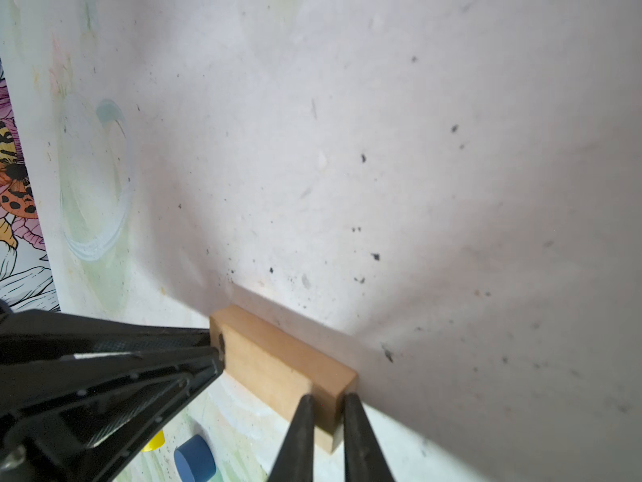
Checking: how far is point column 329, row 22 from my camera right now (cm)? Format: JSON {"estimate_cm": 8.5}
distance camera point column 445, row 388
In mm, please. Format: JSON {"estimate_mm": 78}
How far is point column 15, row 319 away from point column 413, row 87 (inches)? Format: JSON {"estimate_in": 6.7}
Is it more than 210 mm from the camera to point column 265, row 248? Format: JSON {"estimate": false}
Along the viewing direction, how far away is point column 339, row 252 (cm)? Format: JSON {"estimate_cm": 9.4}
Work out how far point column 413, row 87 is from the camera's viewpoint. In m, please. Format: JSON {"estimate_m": 0.072}
